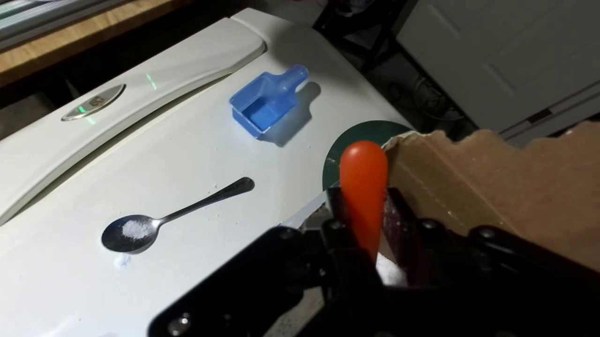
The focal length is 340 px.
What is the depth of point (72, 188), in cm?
38.5
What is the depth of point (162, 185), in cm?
41.3
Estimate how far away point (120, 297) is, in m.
0.358
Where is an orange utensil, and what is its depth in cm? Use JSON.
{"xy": [363, 164], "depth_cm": 15.3}
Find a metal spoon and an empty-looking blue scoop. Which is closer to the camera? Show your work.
Metal spoon: pixel (130, 234), depth ≈ 37.8 cm
Empty-looking blue scoop: pixel (265, 99), depth ≈ 49.0 cm
Depths: 37.8 < 49.0
Answer: metal spoon
